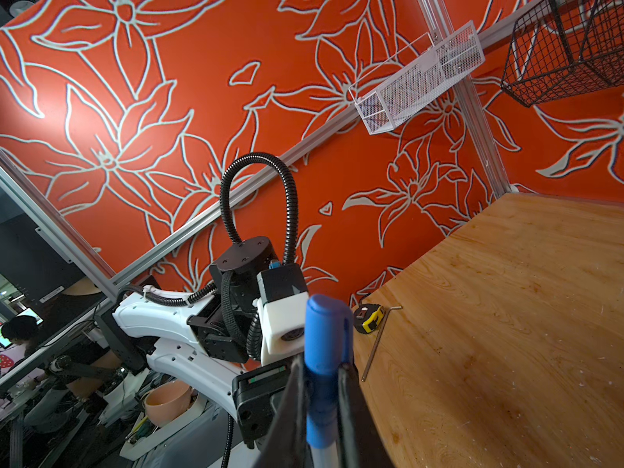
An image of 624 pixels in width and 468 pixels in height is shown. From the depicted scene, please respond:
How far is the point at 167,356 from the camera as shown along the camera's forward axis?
16.12 inches

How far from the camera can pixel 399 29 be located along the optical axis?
653 millimetres

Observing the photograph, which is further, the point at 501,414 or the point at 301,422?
the point at 501,414

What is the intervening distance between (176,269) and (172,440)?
445 millimetres

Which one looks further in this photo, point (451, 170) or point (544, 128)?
point (451, 170)

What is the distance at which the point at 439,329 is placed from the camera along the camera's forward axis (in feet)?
1.708

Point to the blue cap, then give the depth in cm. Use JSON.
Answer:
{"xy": [323, 325], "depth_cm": 8.0}

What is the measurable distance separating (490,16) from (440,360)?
67.5 centimetres

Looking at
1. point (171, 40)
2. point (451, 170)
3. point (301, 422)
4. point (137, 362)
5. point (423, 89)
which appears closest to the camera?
point (301, 422)

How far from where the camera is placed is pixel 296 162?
684 mm

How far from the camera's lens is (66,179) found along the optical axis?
0.622m

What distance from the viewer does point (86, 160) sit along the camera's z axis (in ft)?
2.031

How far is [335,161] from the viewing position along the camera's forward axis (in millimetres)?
700

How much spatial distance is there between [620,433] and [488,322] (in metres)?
0.198

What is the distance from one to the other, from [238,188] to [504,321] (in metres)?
0.616

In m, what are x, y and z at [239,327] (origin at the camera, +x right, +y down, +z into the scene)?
(-0.075, 0.089, 0.277)

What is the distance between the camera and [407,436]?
406 millimetres

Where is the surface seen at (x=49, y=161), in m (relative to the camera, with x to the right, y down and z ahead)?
(-0.586, -0.154, 0.609)
